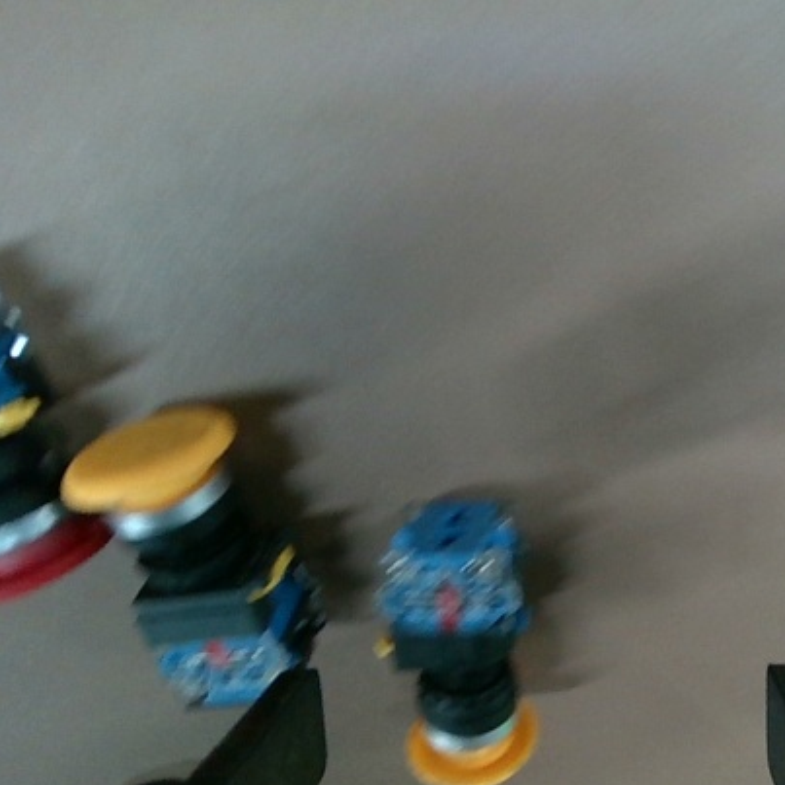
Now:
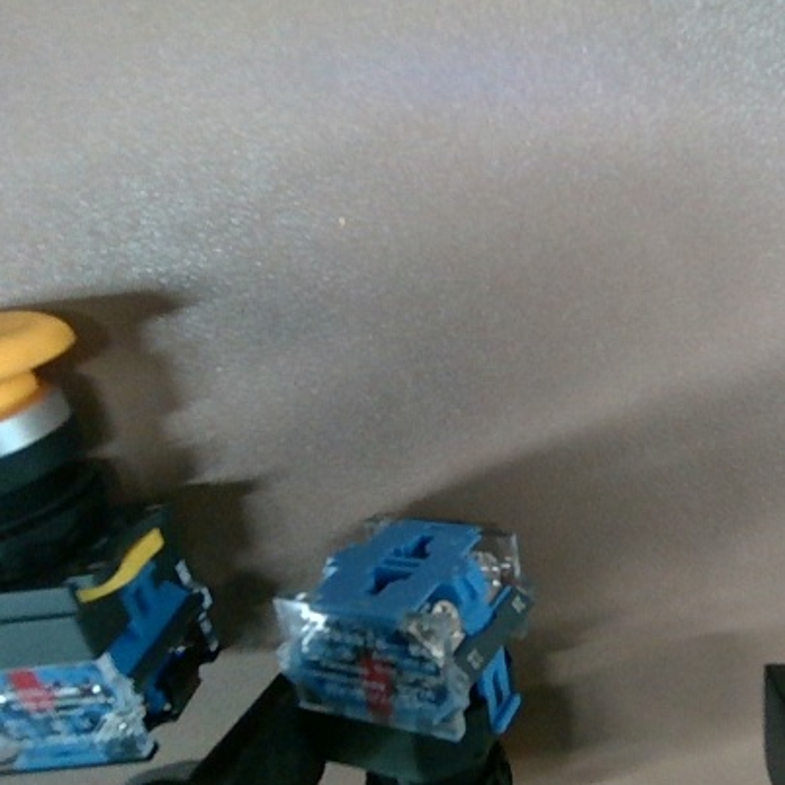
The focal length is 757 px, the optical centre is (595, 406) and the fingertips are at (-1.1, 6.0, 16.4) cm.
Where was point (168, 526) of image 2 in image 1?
[295, 541]
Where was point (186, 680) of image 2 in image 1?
[308, 644]
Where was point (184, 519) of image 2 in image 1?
[305, 536]
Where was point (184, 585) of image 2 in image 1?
[304, 580]
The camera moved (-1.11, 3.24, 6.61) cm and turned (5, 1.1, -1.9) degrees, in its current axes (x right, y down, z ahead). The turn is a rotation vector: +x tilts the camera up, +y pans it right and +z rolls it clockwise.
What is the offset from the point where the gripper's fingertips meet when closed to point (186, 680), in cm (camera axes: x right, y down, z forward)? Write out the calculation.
Match in image 1: (308, 644)
Lens distortion: small
Corrected for the turn = (308, 644) rotated by (-5, -1.1, 1.9) degrees = (273, 711)
Shift in x = 273 − 186 = 87 px
Pixels from centre = 273 − 595 = -322 px
Depth = (focal length × move right − pixels from centre × move ahead) / shift = (757 × (-1.11) − (-322) × 6.61) / 87 = (-840.27 − (-2128.42)) / 87 = 1288.15 / 87 = 14.8 cm
Right of the camera = (x − centre x) × depth / focal length = (186 − 595) × 14.8 / 757 = -8.0 cm
Down from the camera = (y − centre y) × depth / focal length = (680 − 406) × 14.8 / 757 = 5.4 cm
From the fingertips = (right, down, depth) − fingertips = (-8.0, 5.4, 14.8) − (-1.1, 6.0, 16.4) = (-6.9, -0.6, -1.6) cm
Between the fingers? no
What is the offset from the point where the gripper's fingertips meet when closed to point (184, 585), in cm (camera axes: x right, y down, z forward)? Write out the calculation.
Match in image 1: (304, 580)
Lens distortion: small
Corrected for the turn = (304, 580) rotated by (-5, -1.1, 1.9) degrees = (273, 642)
Shift in x = 273 − 184 = 89 px
Pixels from centre = 273 − 595 = -322 px
Depth = (focal length × move right − pixels from centre × move ahead) / shift = (757 × (-1.11) − (-322) × 6.61) / 89 = (-840.27 − (-2128.42)) / 89 = 1288.15 / 89 = 14.5 cm
Right of the camera = (x − centre x) × depth / focal length = (184 − 595) × 14.5 / 757 = -7.9 cm
Down from the camera = (y − centre y) × depth / focal length = (585 − 406) × 14.5 / 757 = 3.4 cm
From the fingertips = (right, down, depth) − fingertips = (-7.9, 3.4, 14.5) − (-1.1, 6.0, 16.4) = (-6.8, -2.6, -1.9) cm
Between the fingers? no
